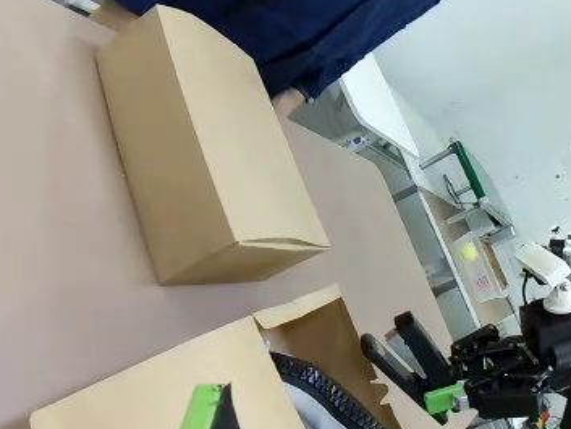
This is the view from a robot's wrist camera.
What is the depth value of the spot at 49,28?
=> 20in
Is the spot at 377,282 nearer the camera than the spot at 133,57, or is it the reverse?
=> the spot at 133,57
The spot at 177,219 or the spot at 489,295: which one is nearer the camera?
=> the spot at 177,219
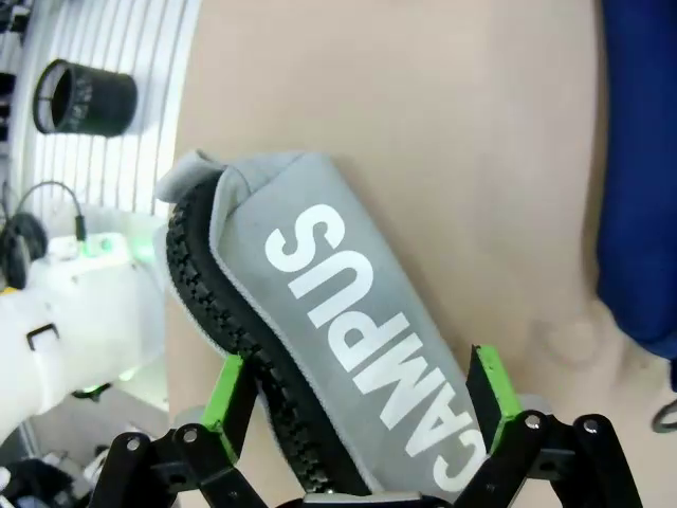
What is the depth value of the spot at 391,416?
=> 6in
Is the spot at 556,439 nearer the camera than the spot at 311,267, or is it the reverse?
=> the spot at 556,439
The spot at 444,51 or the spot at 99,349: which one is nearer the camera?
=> the spot at 444,51
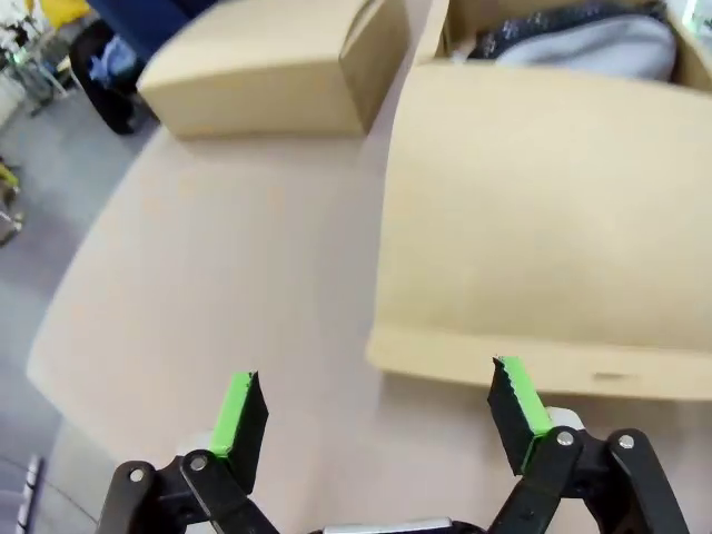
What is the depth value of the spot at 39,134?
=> 93in
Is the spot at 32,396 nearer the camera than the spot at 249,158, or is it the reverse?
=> the spot at 249,158
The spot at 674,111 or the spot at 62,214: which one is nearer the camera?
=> the spot at 674,111
